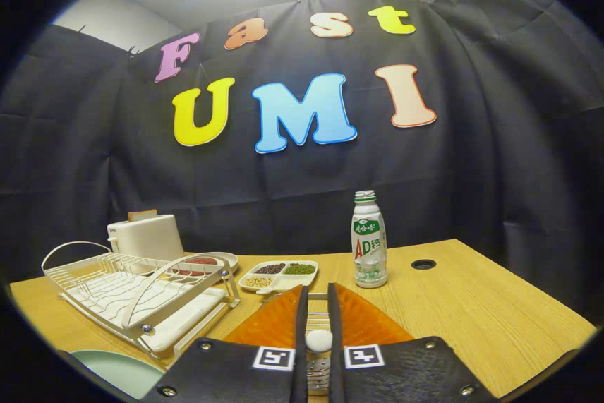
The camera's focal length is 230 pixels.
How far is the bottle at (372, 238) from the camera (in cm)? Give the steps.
Real size ≈ 6.0 cm
Edge pixels: (350, 241), (386, 237)
Size in pixels = √((386 - 350)² + (241 - 237)²) = 36 px
Distance from the camera = focal length · real size / size in pixels = 230 · 6.0 / 36 = 38.3 cm
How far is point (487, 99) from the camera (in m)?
0.597
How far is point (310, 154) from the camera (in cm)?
73.0
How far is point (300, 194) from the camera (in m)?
0.733
